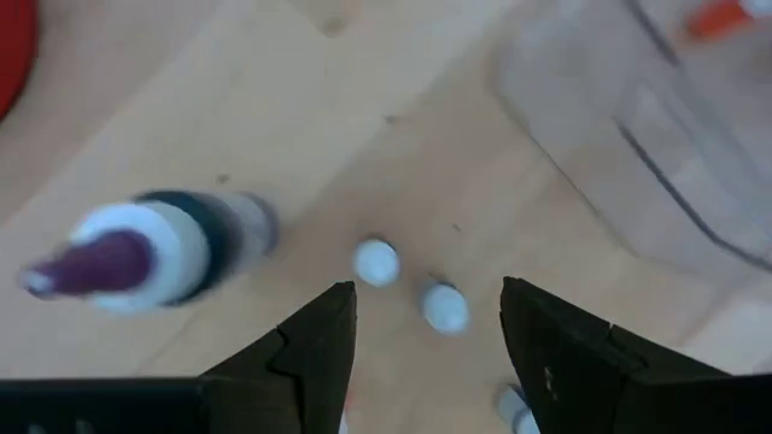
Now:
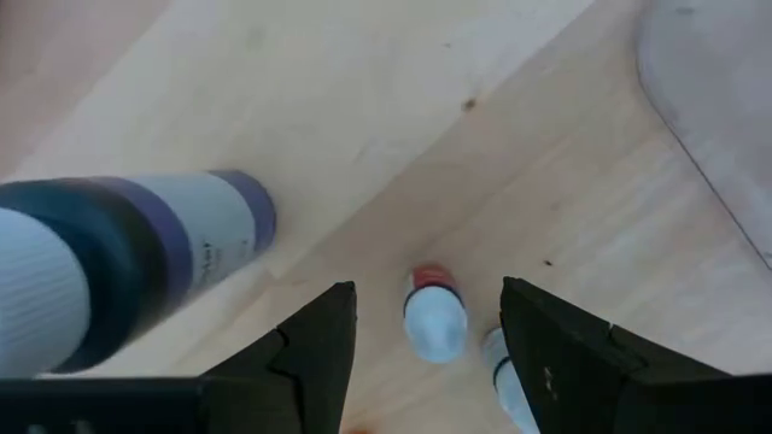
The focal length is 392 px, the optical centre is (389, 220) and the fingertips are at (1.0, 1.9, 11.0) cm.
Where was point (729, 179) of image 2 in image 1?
[568, 161]
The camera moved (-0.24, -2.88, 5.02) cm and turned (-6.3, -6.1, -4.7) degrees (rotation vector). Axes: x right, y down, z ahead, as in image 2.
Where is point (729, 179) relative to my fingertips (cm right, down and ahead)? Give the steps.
In image 1: (568, 161)
Lens distortion: small
Corrected for the turn = (568, 161) rotated by (6.3, 6.1, 4.7) degrees = (632, 129)
Shift in x = 632 − 729 = -97 px
Pixels from centre = 632 − 389 = 243 px
Depth = (focal length × move right − pixels from centre × move ahead) ÷ shift = (392 × (-0.24) − 243 × 5.02) ÷ (-97) = (-94.08 − 1219.86) ÷ (-97) = -1313.94 ÷ (-97) = 13.5 cm
Right of the camera ≈ 11.9 cm
Down from the camera ≈ -1.5 cm
Offset = (right, down, depth) − fingertips = (11.9, -1.5, 13.5) − (1.0, 1.9, 11.0) = (10.9, -3.4, 2.5) cm
Between the fingers? no
